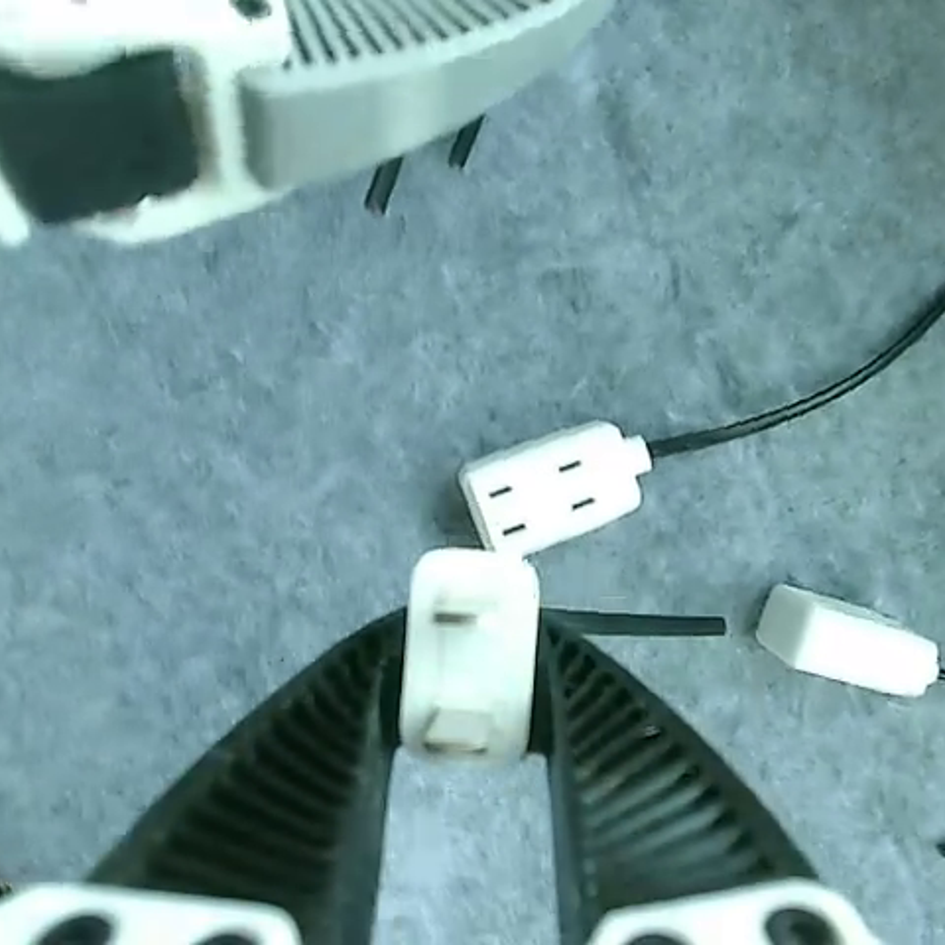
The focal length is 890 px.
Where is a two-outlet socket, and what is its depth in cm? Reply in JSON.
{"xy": [556, 491], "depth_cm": 25.5}
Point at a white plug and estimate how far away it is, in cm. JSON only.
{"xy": [463, 658], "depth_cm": 11.8}
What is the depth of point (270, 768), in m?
0.095
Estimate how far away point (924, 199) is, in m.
0.295
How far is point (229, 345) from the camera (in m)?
0.255
